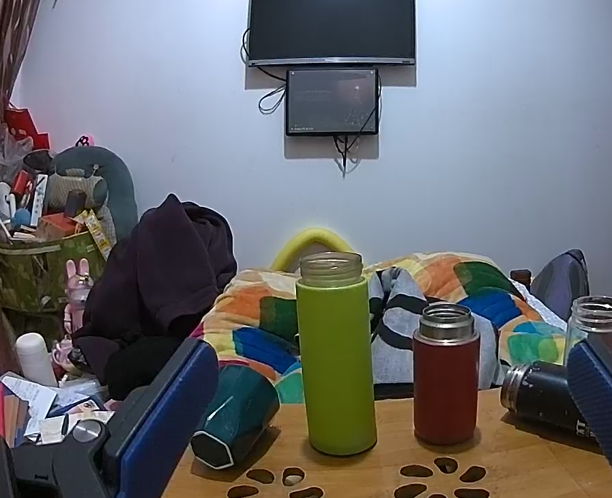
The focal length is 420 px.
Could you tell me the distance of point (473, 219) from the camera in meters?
1.87

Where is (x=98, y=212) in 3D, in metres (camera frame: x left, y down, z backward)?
(0.956, -0.145, -1.744)

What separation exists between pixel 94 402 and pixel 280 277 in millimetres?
578

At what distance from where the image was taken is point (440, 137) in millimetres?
1801

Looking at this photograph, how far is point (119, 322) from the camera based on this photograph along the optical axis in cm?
100.1

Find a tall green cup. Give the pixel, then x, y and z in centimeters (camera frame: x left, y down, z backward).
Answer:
(336, 362), at (-2.3, 9.5, -34.5)

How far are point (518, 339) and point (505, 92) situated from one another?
58.08 inches

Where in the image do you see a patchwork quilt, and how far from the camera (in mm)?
(468, 277), 1016 mm

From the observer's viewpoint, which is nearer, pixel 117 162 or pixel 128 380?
pixel 128 380

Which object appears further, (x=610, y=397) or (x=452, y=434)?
(x=452, y=434)

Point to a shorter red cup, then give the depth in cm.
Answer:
[445,376], 33.6 cm

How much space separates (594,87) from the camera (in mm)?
1675

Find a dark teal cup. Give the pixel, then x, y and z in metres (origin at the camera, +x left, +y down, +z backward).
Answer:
[235, 416], at (0.067, 0.144, -0.343)

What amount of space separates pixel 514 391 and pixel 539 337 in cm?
41.3

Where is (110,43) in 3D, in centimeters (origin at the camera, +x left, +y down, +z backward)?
(105.4, -99.5, -179.3)

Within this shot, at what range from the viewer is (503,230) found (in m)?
1.88

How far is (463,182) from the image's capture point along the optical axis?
1839 millimetres

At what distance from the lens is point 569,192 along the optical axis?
180.8 cm

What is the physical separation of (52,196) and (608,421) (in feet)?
6.77

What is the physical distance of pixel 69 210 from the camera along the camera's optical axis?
5.437ft

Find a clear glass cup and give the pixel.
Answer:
[598, 323]

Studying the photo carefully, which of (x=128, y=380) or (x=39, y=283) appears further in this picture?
(x=39, y=283)
